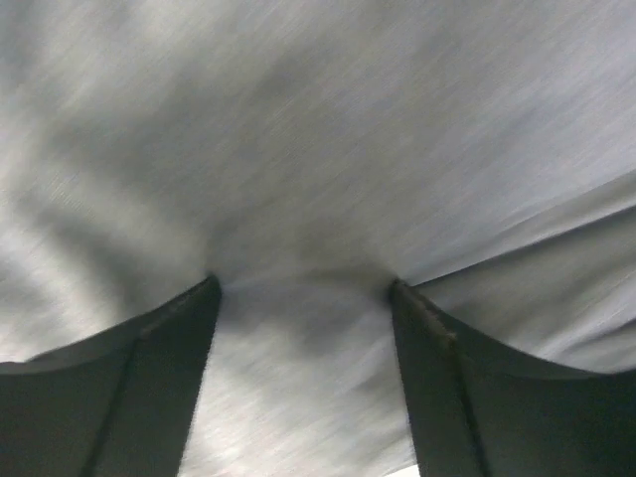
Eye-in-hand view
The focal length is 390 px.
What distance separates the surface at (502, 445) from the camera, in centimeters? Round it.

Close to 6cm.

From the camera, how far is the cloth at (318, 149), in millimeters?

Its depth is about 127mm.

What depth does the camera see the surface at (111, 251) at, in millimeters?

I'd estimate 144mm.

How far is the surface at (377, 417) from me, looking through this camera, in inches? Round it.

I'd say 8in.

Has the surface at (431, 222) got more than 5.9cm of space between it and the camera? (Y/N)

Y

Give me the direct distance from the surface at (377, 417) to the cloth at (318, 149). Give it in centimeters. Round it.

About 14cm, straight-line.

